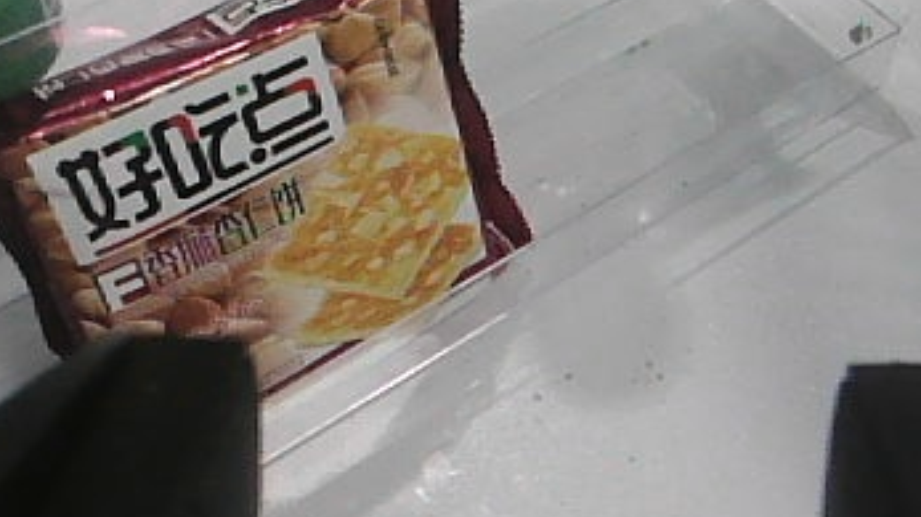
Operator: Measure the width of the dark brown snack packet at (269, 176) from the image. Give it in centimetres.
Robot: It's about 13.5cm across.
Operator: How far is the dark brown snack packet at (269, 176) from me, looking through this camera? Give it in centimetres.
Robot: 35.7cm or so.
